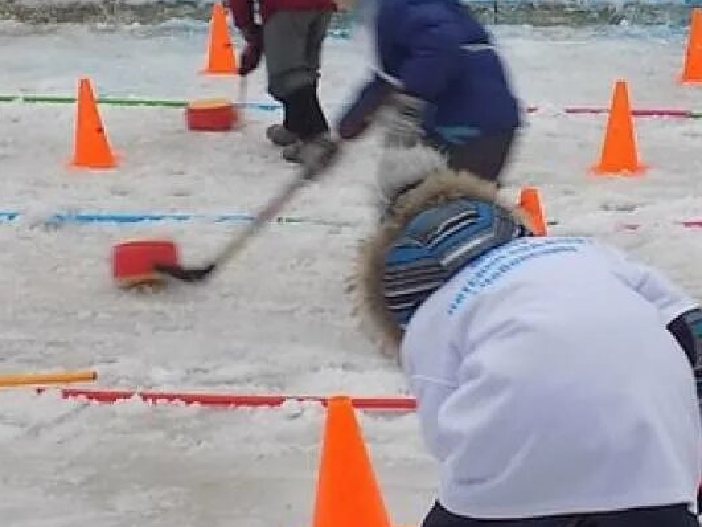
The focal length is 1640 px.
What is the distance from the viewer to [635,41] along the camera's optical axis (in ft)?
33.5

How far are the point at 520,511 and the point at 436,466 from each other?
1512mm

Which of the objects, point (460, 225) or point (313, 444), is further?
point (313, 444)

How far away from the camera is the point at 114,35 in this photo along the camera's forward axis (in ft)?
35.3

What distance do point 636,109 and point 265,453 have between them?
451 centimetres

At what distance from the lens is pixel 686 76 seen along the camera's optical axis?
8.95 m

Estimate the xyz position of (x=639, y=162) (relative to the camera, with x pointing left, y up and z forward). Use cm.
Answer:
(-125, 44, 705)

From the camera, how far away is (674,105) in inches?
329

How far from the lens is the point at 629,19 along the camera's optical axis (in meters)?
10.8

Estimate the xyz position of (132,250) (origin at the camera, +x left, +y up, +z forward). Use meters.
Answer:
(0.71, 0.04, 5.44)

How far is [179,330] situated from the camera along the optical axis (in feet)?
16.9

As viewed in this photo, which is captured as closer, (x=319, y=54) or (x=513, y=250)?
(x=513, y=250)

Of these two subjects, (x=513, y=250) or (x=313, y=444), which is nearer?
(x=513, y=250)

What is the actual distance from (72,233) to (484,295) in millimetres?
3916

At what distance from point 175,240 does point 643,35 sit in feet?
17.2

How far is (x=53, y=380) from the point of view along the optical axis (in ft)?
15.2

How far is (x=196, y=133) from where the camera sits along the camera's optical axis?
7.85 meters

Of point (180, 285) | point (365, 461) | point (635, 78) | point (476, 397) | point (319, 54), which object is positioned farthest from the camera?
point (635, 78)

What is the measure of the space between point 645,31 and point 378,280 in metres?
8.27

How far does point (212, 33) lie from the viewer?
31.2 feet

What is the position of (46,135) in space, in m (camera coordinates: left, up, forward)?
(1.42, 0.60, 7.83)

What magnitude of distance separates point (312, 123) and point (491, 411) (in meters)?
5.11

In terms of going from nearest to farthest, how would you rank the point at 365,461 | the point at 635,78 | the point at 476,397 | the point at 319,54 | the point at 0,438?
the point at 476,397, the point at 365,461, the point at 0,438, the point at 319,54, the point at 635,78
